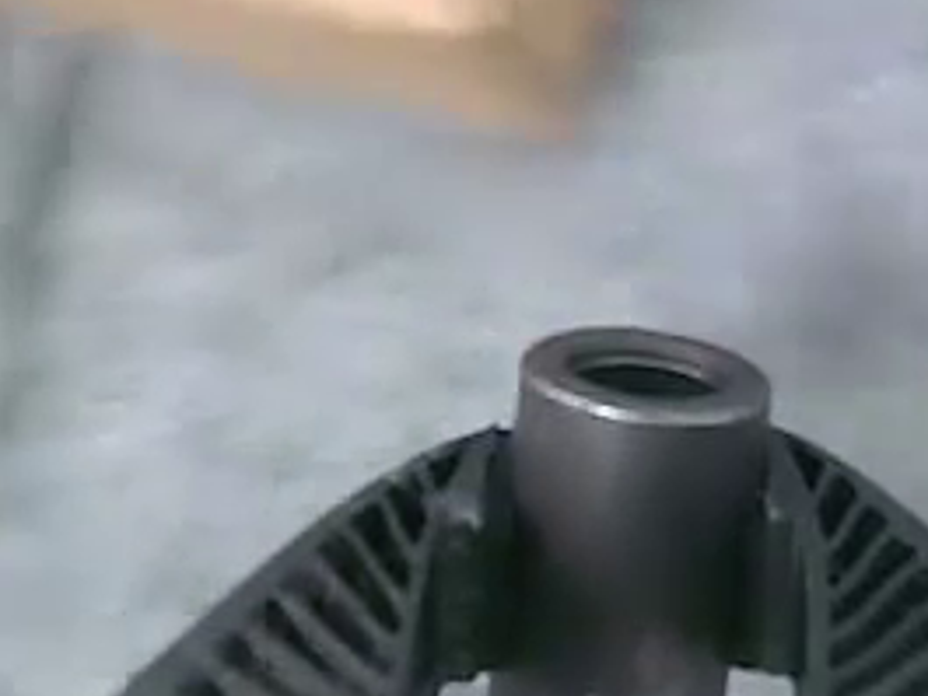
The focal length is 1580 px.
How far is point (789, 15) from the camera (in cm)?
17.1
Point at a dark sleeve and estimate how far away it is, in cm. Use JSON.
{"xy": [635, 438], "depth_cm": 11.4}
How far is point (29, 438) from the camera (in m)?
0.170
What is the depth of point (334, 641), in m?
0.103
